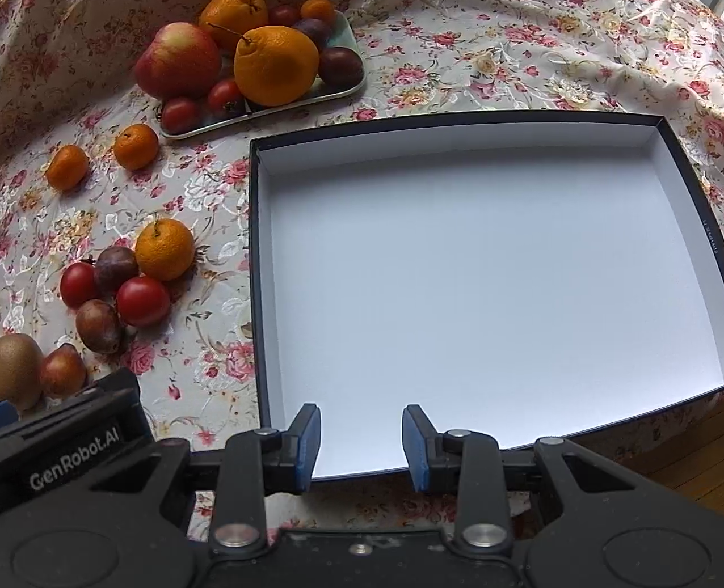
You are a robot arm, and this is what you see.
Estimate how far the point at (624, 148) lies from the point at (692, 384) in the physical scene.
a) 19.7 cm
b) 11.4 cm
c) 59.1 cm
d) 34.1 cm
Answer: a
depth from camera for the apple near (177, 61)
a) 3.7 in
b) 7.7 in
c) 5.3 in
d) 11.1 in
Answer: d
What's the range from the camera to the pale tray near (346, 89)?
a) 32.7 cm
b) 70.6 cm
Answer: a
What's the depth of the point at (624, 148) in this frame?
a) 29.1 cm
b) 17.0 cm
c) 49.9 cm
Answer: a
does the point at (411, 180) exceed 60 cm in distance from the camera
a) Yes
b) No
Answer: b
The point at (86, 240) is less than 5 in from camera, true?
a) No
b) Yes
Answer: a
